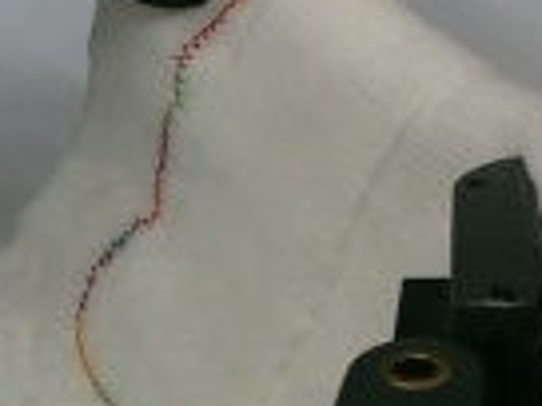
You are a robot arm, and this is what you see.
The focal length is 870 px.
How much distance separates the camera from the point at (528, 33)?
235 millimetres
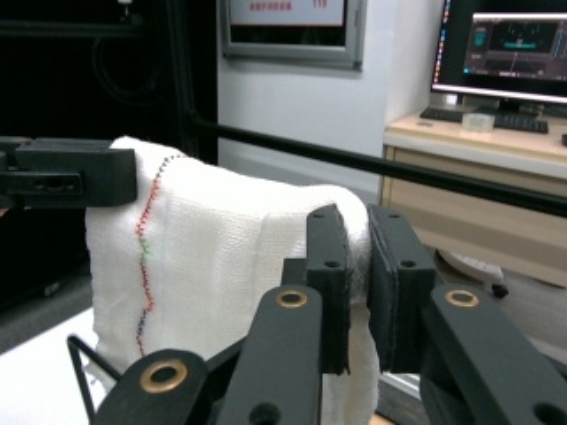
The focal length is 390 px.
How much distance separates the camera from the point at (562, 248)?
1107 millimetres
